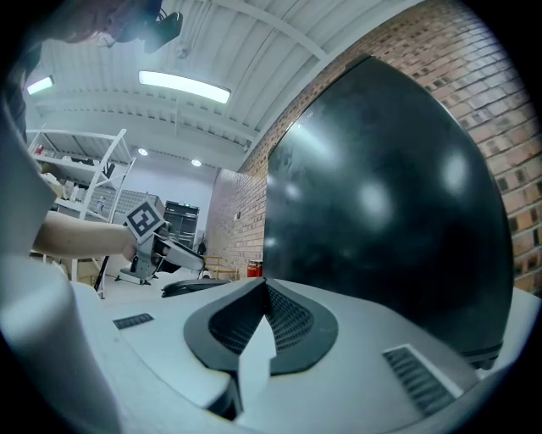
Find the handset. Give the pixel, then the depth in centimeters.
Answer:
[199, 286], 24.7 centimeters

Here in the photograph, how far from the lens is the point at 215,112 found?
5.370ft

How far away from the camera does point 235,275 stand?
1506 millimetres

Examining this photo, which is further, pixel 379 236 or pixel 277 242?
pixel 277 242

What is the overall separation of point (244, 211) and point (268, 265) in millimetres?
1413

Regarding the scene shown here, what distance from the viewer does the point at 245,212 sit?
1.622m

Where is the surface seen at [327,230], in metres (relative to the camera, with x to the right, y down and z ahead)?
(0.082, 0.020, 0.165)

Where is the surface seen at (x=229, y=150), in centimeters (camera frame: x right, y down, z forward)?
(-70.9, -123.7, 220.1)

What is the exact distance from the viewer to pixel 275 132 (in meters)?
1.326

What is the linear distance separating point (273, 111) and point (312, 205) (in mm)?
2165

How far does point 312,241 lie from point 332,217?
4.7 cm

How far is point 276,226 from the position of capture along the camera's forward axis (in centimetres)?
29.2

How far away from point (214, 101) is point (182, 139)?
84.8 centimetres

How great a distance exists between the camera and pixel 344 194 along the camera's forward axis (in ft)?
0.492

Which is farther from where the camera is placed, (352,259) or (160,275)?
(160,275)

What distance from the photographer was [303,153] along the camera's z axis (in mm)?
239

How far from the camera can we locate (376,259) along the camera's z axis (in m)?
0.101

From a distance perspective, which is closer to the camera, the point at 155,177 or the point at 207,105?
the point at 207,105
